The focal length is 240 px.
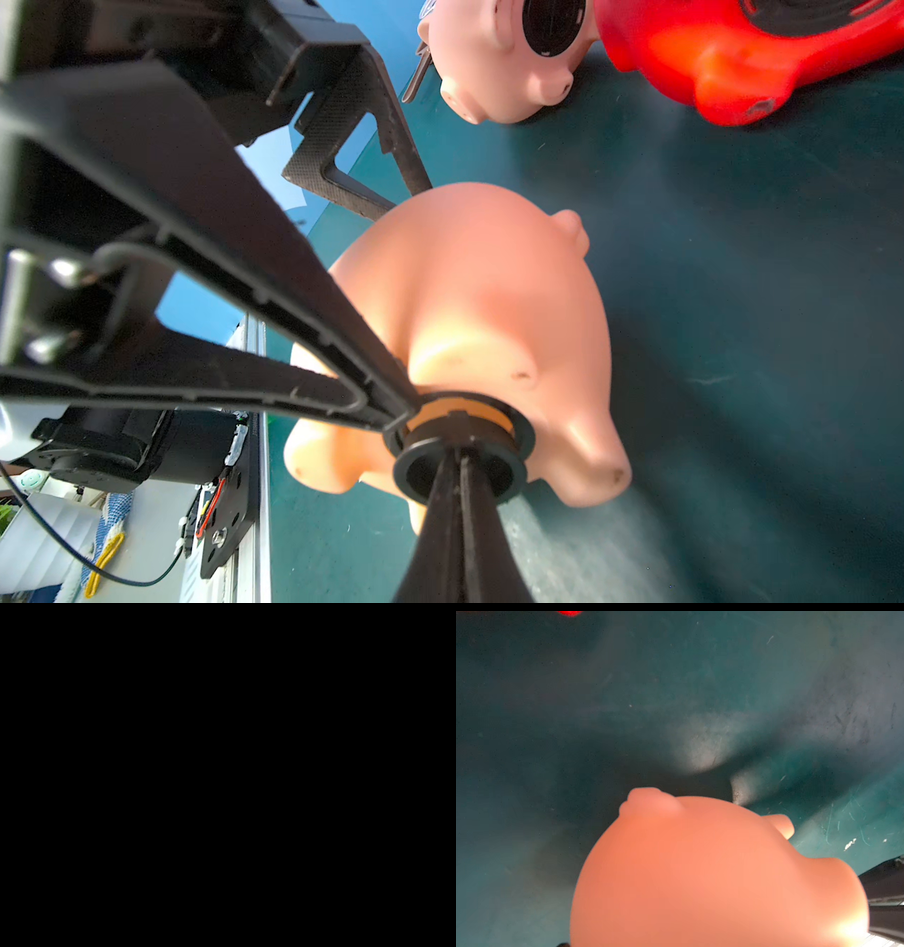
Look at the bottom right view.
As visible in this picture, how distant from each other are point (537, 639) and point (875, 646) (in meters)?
0.187

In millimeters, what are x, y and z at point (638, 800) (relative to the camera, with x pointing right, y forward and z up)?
(-16, 94, -8)

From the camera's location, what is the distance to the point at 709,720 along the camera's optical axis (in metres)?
0.136

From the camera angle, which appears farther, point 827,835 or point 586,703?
point 827,835

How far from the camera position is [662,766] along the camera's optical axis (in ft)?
0.447

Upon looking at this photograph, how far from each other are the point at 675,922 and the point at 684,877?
13 millimetres

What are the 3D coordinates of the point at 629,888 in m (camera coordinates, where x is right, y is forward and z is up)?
(-0.017, 0.078, -0.035)

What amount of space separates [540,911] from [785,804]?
17.2 centimetres

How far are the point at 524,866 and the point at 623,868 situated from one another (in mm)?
86

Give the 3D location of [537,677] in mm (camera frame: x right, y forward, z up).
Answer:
(-63, 112, 41)

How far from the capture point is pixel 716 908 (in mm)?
74

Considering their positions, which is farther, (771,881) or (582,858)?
(582,858)

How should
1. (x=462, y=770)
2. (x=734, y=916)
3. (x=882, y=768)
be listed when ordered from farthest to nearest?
(x=882, y=768), (x=462, y=770), (x=734, y=916)

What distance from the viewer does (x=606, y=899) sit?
3.12 inches

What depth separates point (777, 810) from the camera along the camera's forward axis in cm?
16.5

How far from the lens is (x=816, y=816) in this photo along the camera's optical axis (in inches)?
6.95

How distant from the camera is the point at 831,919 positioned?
7.6 cm

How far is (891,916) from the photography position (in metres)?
0.100

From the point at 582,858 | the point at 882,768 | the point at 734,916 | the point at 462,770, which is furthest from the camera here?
the point at 882,768

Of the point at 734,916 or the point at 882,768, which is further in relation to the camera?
the point at 882,768

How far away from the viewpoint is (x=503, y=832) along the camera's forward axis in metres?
0.125

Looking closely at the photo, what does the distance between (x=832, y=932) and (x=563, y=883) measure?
138 mm

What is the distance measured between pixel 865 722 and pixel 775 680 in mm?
79
